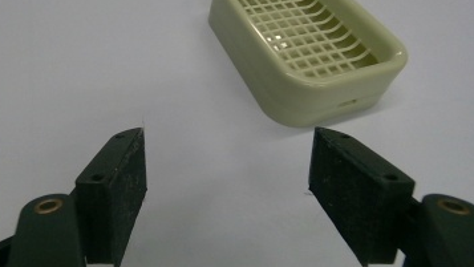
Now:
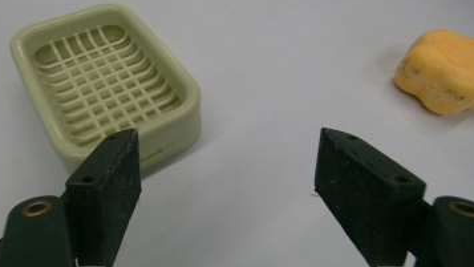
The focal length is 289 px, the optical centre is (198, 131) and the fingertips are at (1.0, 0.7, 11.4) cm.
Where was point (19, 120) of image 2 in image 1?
[208, 51]
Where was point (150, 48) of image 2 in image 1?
[343, 7]
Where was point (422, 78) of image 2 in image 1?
out of view
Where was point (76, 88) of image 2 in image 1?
[269, 31]
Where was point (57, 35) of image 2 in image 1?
out of view
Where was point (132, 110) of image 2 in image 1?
[325, 60]
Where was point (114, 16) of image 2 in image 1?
out of view
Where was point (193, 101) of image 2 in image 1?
[397, 62]
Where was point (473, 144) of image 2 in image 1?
out of view
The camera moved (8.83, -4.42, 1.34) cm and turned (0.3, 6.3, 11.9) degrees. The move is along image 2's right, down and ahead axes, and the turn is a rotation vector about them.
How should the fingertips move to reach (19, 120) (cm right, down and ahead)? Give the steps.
In image 1: (208, 51)
Lens distortion: small
Corrected for the turn = (208, 51) rotated by (-0.3, -6.3, -11.9) degrees = (160, 55)
Parallax in x = 160 - 19 = 141 px
Pixels from centre = 160 - 198 = -38 px
Depth = (focal length * move right - pixels from centre * move ahead) / parallax = (289 * 8.83 - (-38) * 1.34) / 141 = (2551.87 - (-50.92)) / 141 = 2602.79 / 141 = 18.5 cm
Right of the camera = (x - centre x) * depth / focal length = (19 - 198) * 18.5 / 289 = -11.5 cm
Down from the camera = (y - centre y) * depth / focal length = (120 - 131) * 18.5 / 289 = -0.7 cm
Offset = (right, down, depth) - fingertips = (-11.5, -0.7, 18.5) - (1.0, 0.7, 11.4) = (-12.5, -1.4, 7.1) cm
Is that point where the fingertips would close? no
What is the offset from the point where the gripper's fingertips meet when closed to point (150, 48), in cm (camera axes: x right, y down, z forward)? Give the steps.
In image 1: (343, 7)
Lens distortion: small
Corrected for the turn = (343, 7) rotated by (-0.3, -6.3, -11.9) degrees = (278, -9)
Parallax in x = 278 - 150 = 128 px
Pixels from centre = 278 - 198 = 80 px
Depth = (focal length * move right - pixels from centre * move ahead) / parallax = (289 * 8.83 - 80 * 1.34) / 128 = (2551.87 - 107.2) / 128 = 2444.67 / 128 = 19.1 cm
Right of the camera = (x - centre x) * depth / focal length = (150 - 198) * 19.1 / 289 = -3.2 cm
Down from the camera = (y - centre y) * depth / focal length = (48 - 131) * 19.1 / 289 = -5.5 cm
Offset = (right, down, depth) - fingertips = (-3.2, -5.5, 19.1) - (1.0, 0.7, 11.4) = (-4.2, -6.2, 7.7) cm
Is that point where the fingertips would close? no
